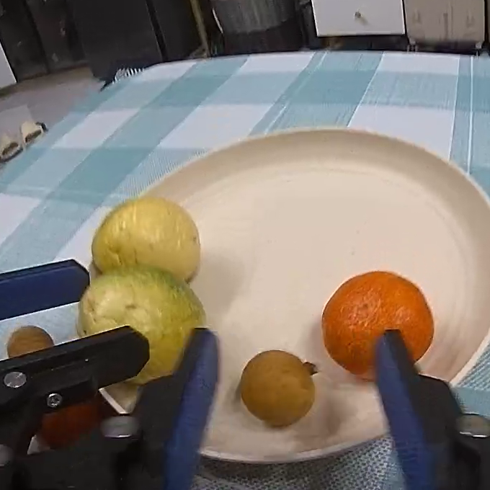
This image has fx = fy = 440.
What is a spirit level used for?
Checking if a surface is level
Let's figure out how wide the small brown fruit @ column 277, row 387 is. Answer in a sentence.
It measures about 31 mm.
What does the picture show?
A gripper reaches over a pale round plate holding several fruits, on a table with a blue and white checked cloth.
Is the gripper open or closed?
Open
